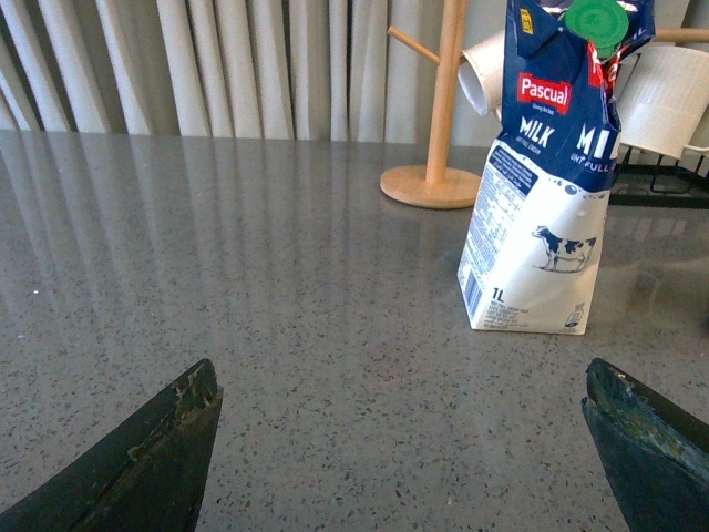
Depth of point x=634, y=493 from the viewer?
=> Point x=634, y=493 sits about 8.4 centimetres away.
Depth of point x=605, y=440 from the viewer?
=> Point x=605, y=440 sits about 9.1 centimetres away.
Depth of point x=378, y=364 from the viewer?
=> Point x=378, y=364 sits about 26.1 centimetres away.
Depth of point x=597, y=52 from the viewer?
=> Point x=597, y=52 sits about 20.4 centimetres away.
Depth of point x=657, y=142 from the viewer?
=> Point x=657, y=142 sits about 45.8 centimetres away.
